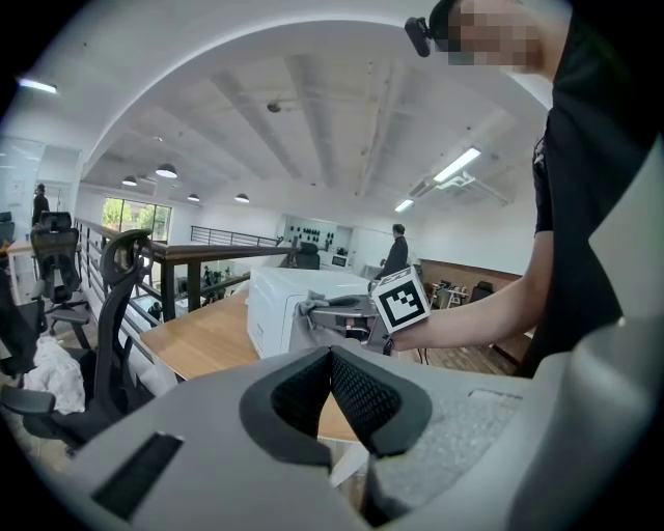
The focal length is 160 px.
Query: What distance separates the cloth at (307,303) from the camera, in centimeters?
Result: 28.4 cm
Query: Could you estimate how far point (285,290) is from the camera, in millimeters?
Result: 334 mm
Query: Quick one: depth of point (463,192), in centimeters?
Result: 310.9 cm
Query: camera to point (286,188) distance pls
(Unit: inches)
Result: 216.0 in
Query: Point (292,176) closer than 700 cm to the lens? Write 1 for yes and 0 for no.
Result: 1
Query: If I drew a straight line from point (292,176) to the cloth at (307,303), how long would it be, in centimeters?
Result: 601.1 cm
